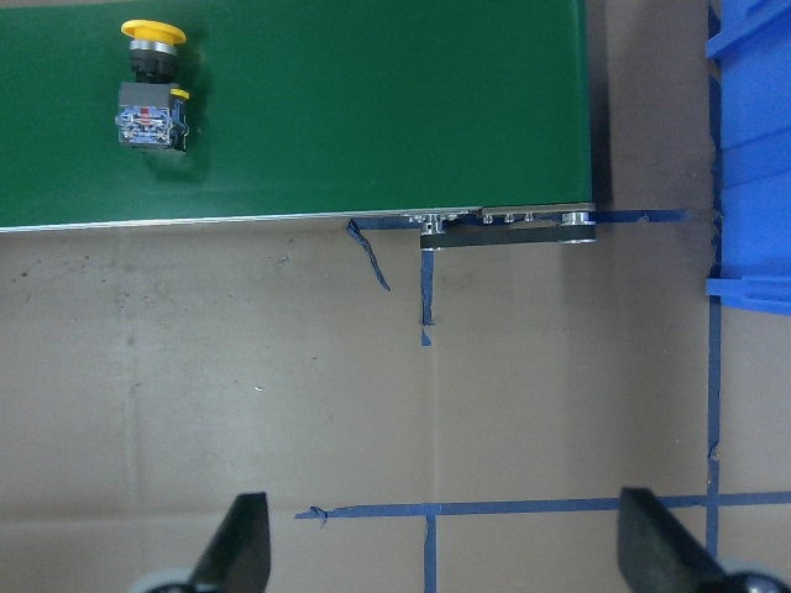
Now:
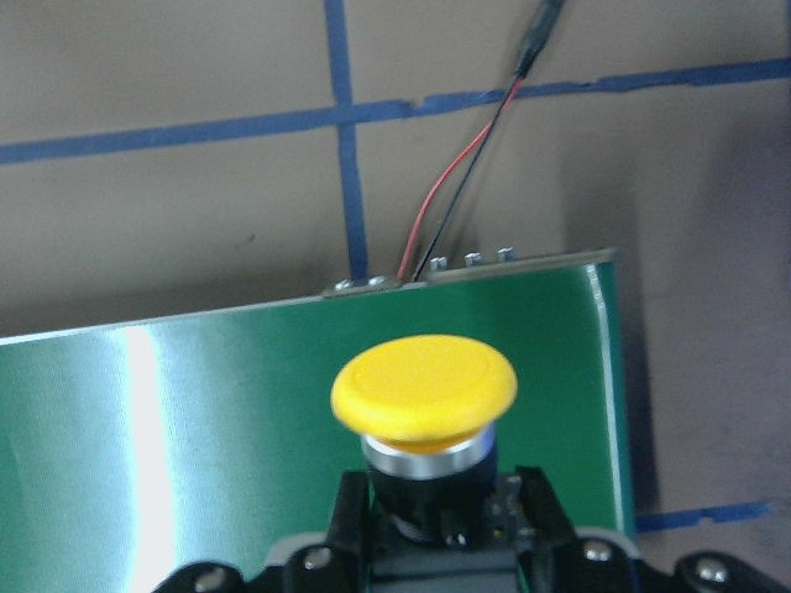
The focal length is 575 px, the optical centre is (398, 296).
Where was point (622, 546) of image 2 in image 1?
on the gripper
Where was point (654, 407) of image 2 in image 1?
[610, 137]
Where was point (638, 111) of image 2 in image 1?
out of view
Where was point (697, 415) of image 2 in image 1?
[639, 145]
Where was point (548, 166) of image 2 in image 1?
out of view
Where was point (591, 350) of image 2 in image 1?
[568, 41]
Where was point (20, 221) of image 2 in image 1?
out of view
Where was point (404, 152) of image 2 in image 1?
out of view
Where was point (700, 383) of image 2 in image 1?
[642, 123]
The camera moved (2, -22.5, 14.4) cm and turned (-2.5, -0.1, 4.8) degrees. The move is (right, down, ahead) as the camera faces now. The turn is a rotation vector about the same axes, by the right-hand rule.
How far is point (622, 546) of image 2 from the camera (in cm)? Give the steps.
Match in image 1: it moves with the camera, so can't triangulate
Estimated depth ≈ 11.3 cm
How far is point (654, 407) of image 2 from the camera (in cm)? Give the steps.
Match in image 1: (610, 137)
Lens distortion: small
Corrected for the turn = (610, 137) rotated by (2.5, 0.1, -4.8) degrees = (599, 92)
Shift in y = 92 − 407 = -315 px
Pixels from centre = 92 − 296 = -204 px
Depth = (focal length × move down − pixels from centre × move ahead) / shift = (575 × (-22.5) − (-204) × 14.4) / (-315) = (-12937.5 − (-2937.6)) / (-315) = -9999.9 / (-315) = 31.7 cm
